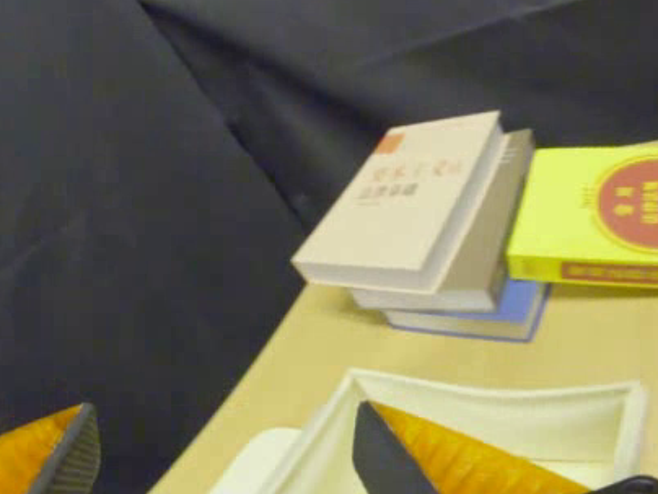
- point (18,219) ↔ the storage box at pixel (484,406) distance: 79.5 cm
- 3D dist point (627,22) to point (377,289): 53.4 cm
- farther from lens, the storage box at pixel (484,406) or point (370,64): point (370,64)
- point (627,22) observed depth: 56.8 cm
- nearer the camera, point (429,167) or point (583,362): point (583,362)
